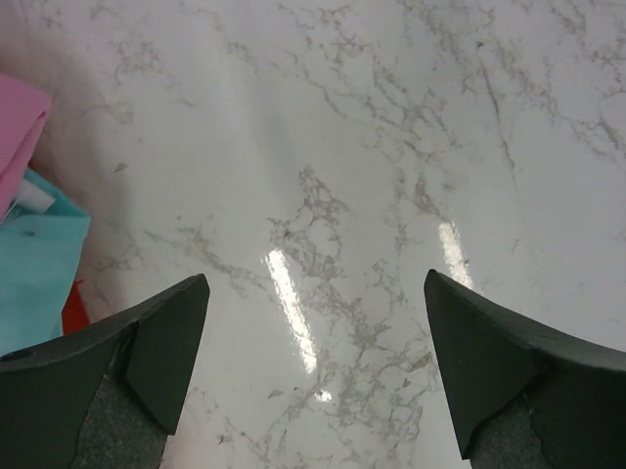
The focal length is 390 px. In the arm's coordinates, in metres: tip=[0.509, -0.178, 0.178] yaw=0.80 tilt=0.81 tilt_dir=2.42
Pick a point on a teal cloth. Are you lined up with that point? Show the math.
Teal cloth: at (40, 244)
Spot straight below the gripper: (327, 244)
Offset right in the image ≈ -0.175 m
Offset up in the image ≈ 0.008 m
Image right, in the arm's axes = (cos(yaw), sin(yaw)) = (cos(0.80), sin(0.80)) = (0.697, 0.717)
Image up, in the arm's axes = (-sin(yaw), cos(yaw)) = (-0.717, 0.697)
Move = offset right × image right + offset up × image up = -0.175 × (0.697, 0.717) + 0.008 × (-0.717, 0.697) = (-0.128, -0.120) m
Goal = tip + move = (0.509, -0.178) + (-0.128, -0.120) = (0.381, -0.298) m
Distance to move = √((-0.128)² + (-0.120)²) = 0.175 m
Lined up (within 0.02 m)? 0.175 ≥ 0.02, so no
